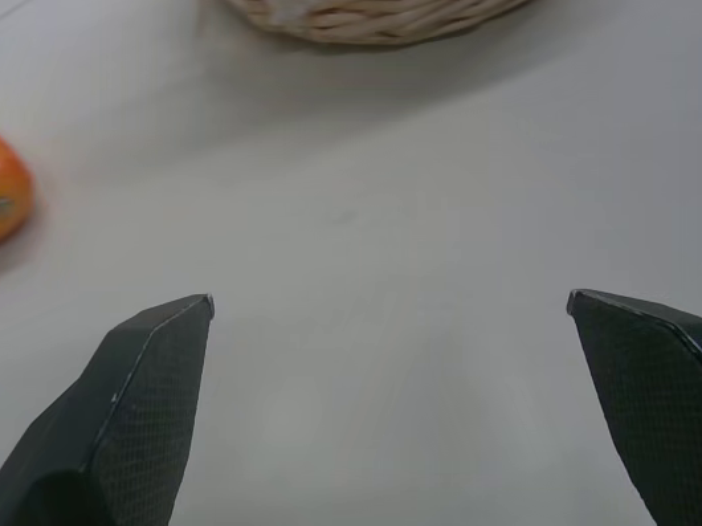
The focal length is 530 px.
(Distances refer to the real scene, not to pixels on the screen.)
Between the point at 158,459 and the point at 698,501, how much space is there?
72 millimetres

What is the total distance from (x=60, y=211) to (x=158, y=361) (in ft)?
0.551

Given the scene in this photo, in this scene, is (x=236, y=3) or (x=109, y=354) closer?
(x=109, y=354)

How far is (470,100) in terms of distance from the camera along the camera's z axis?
0.212 metres

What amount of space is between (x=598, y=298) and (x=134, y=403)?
79 mm

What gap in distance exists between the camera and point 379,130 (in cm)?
20.8

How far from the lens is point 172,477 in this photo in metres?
0.075

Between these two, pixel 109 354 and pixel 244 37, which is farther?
pixel 244 37

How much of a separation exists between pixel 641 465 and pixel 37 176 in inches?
9.36

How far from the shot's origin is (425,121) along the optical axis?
0.208 metres

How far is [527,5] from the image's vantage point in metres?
0.238

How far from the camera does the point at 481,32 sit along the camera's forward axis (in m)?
0.233

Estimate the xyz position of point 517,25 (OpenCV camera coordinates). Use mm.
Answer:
(72, -104, 231)

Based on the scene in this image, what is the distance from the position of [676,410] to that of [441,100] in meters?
0.166

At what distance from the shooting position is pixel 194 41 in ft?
0.838

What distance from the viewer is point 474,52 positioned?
0.731ft

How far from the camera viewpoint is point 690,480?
69 millimetres

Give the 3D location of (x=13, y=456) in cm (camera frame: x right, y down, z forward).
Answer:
(-3.8, 2.2, 5.7)

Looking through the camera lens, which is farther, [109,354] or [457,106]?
[457,106]

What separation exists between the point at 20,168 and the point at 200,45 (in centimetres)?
10.3

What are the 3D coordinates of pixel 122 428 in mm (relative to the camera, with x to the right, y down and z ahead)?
(-27, 20, 61)
